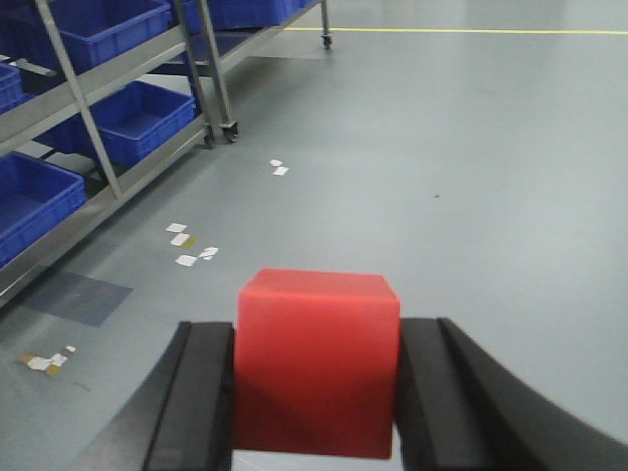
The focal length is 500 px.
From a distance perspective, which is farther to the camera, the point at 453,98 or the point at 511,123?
the point at 453,98

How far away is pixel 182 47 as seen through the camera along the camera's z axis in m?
2.031

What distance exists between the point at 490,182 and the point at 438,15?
6.854ft

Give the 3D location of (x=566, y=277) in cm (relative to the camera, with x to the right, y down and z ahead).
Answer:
(67.8, 11.3, 135.8)

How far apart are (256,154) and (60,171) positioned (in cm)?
79.3

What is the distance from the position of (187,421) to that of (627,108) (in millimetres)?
2369

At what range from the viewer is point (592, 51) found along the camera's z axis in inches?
98.54

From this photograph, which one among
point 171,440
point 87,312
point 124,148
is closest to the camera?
point 171,440

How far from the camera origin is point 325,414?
11.2cm

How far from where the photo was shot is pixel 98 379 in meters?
1.325

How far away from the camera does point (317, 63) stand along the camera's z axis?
298.6cm

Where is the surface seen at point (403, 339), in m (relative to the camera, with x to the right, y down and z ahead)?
(0.019, 0.023, 0.109)

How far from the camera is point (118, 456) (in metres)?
0.078

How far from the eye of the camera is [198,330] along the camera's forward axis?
0.114 meters

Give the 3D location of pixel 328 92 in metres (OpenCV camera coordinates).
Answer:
(0.073, -0.752, 2.601)

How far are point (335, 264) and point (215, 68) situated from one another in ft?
3.641

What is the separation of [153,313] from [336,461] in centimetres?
71.4

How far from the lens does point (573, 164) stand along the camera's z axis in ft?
5.784

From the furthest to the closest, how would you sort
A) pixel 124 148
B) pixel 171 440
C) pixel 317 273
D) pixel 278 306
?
pixel 124 148 > pixel 317 273 > pixel 278 306 > pixel 171 440

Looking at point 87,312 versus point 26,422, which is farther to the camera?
point 87,312

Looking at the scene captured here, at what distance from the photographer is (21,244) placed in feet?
5.033

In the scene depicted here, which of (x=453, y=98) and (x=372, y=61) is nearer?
(x=453, y=98)

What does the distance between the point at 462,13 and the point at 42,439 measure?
3326mm
